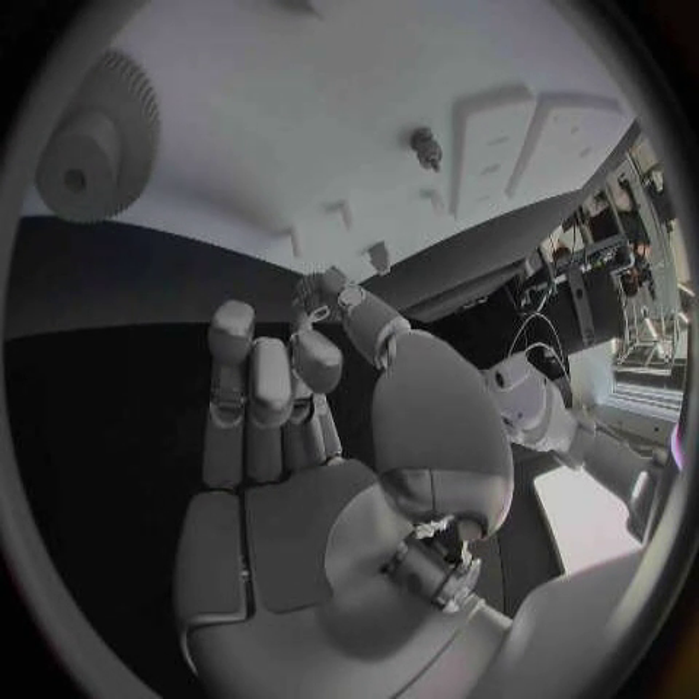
> I'd like to know which is nearer the camera: point 206,233 or point 412,236. Tell me briefly.
Closer: point 206,233
> I'd like to know which is nearer the camera: point 235,273 or point 265,187. Tell me briefly.
Closer: point 265,187
> I'd like to know which is nearer the camera: point 356,130 or point 289,257. Tell me briefly.
Closer: point 356,130
